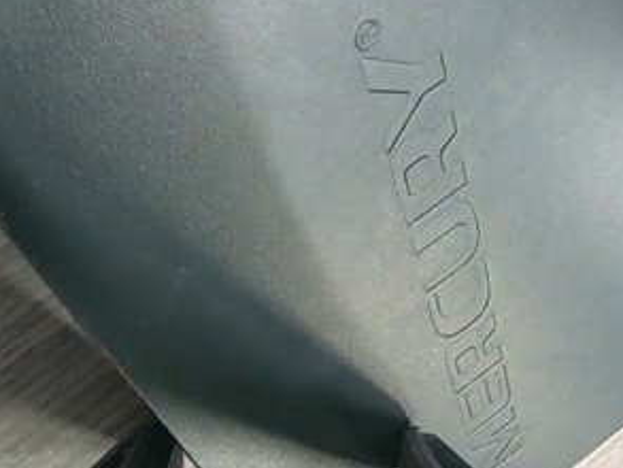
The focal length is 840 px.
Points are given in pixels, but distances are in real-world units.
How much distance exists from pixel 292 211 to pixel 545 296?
0.061 metres

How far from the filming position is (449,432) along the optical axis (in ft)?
0.498

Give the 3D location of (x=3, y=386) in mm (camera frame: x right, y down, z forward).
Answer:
(-47, 23, 125)

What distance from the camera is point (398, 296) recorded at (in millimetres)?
124

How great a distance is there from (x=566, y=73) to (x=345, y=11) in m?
0.040

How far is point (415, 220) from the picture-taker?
0.387 ft

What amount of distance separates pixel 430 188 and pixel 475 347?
3.8 centimetres

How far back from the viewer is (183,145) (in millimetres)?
93

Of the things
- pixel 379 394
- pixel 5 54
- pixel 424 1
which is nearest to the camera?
pixel 5 54

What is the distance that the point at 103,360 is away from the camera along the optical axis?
13.3cm

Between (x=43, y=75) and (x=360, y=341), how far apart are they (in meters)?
0.062

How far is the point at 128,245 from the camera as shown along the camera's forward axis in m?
0.095

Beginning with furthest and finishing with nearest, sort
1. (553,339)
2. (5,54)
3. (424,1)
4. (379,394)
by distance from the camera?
1. (553,339)
2. (379,394)
3. (424,1)
4. (5,54)

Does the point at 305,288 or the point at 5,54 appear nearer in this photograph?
the point at 5,54

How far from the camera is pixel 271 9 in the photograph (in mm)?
90

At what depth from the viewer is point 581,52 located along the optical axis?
11.9 cm

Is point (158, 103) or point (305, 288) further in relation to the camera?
point (305, 288)

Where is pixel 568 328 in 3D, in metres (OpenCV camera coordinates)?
(0.048, 0.018, 0.155)

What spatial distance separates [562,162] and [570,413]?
6.7 centimetres

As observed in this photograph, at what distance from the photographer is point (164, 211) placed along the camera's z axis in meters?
0.095

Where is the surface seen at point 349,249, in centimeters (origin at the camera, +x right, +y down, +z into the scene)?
(0.5, 0.2, 11.4)

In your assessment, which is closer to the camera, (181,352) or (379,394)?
(181,352)
